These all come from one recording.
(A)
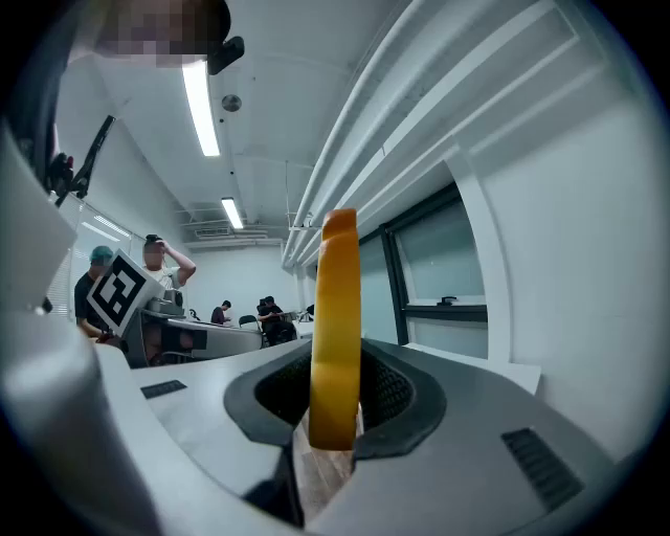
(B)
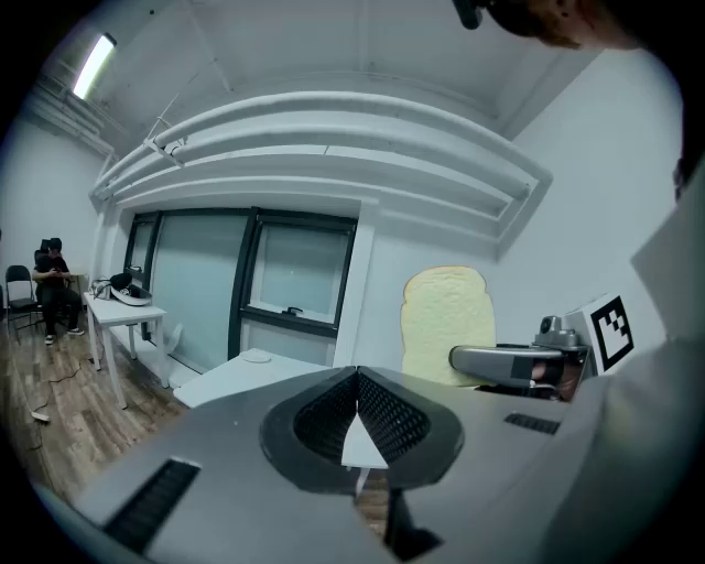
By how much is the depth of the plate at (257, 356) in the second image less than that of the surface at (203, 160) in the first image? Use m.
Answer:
0.90m
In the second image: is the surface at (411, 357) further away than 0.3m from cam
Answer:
no
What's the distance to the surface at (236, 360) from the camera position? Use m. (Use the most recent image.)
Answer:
~0.74m
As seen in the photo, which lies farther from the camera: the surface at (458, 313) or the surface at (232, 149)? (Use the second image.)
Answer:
the surface at (232, 149)
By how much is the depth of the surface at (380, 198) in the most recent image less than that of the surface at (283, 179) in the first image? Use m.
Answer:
1.59m
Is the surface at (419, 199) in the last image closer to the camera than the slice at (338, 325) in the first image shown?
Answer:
no
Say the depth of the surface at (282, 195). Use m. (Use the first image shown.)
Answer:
~2.97m
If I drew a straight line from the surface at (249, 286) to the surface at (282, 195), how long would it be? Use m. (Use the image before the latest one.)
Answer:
~2.54m
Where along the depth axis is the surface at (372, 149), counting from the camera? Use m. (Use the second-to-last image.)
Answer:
~0.82m
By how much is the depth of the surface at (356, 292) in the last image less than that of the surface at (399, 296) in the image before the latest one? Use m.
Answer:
0.50m
